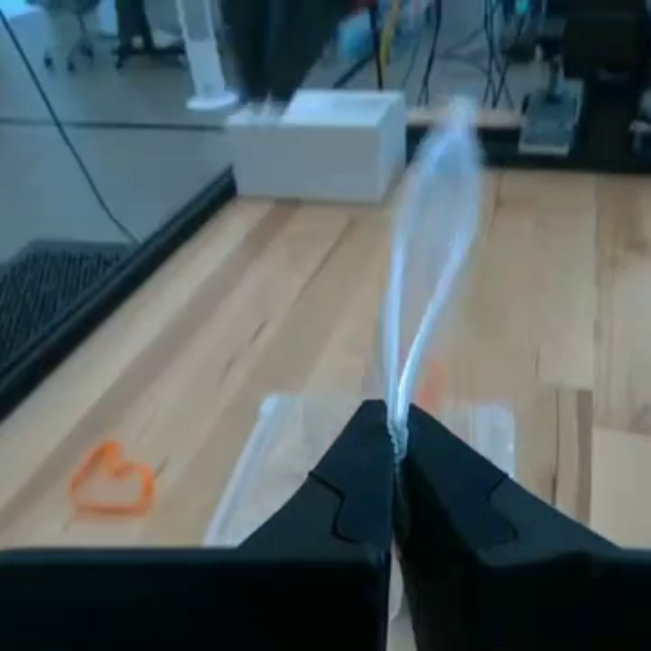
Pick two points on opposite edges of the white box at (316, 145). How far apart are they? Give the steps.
Physical size: about 11.3 cm
Edges: (316, 91), (316, 198)
Size in pixels = 198 - 91 = 107 px
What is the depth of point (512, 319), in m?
0.420
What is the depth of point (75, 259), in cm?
85.7
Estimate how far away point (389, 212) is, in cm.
56.5
